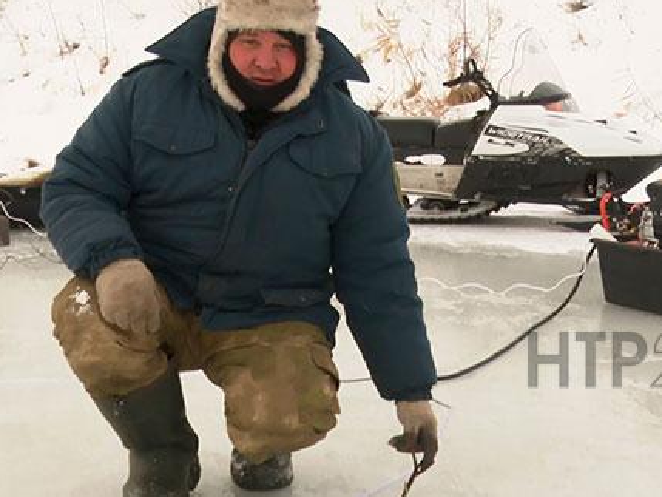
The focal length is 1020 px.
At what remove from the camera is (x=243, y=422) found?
5.08 ft

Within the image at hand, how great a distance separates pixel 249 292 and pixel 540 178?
293 centimetres

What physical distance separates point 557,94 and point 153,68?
3113 millimetres

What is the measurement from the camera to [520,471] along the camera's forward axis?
72.6 inches

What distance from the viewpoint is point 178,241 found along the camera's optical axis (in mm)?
1611

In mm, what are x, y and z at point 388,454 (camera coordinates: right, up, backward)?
(107, -388, -1931)

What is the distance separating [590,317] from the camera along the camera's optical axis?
298cm

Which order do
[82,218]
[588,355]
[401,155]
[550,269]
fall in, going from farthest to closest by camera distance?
[401,155], [550,269], [588,355], [82,218]

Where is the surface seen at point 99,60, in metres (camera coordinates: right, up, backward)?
(-2.57, 2.08, -11.18)

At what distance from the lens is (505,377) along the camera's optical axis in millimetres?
2419

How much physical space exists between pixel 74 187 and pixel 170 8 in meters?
10.6

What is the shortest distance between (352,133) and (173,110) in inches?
11.2

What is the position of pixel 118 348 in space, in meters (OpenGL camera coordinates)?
(-0.31, -0.15, -1.49)

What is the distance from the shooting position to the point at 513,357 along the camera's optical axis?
2.58m

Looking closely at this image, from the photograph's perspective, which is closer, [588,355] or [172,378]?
[172,378]

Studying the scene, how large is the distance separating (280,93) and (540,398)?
1045 millimetres

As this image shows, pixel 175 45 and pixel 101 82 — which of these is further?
pixel 101 82

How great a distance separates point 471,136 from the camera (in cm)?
467

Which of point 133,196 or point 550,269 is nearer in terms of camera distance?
point 133,196

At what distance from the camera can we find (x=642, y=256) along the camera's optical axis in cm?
296

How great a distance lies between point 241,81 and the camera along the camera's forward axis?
156 cm

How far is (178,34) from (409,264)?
518 mm

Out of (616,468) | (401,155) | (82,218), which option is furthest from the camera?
(401,155)
